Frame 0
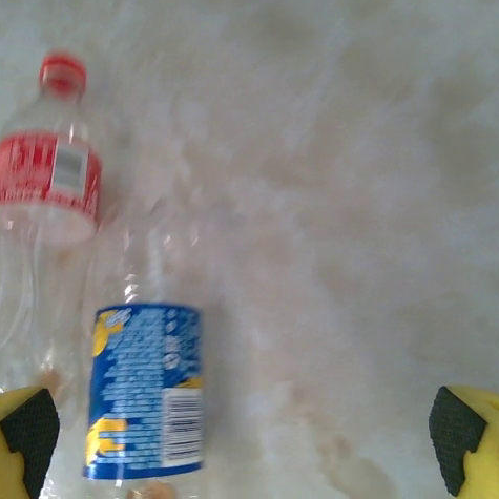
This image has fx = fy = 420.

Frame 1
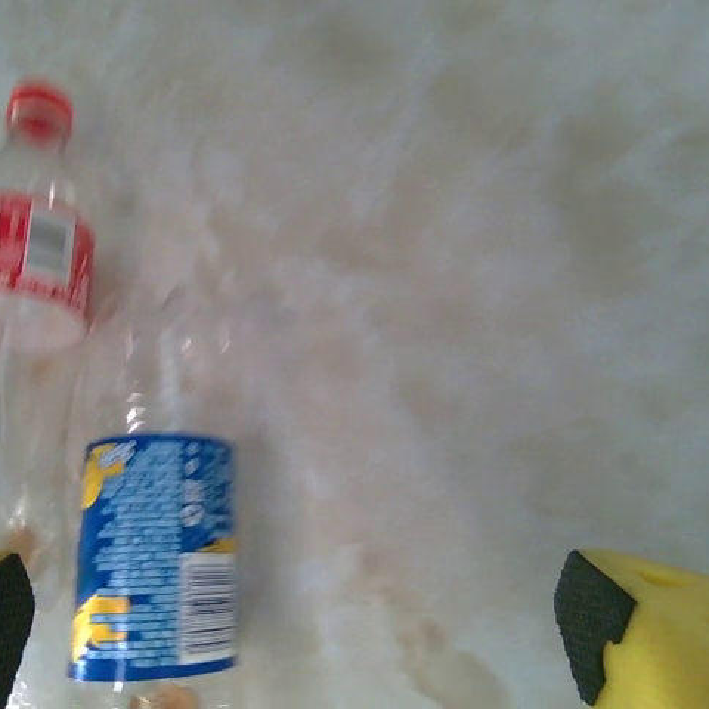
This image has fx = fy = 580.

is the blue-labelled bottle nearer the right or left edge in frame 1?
Left.
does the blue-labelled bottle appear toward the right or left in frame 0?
Left.
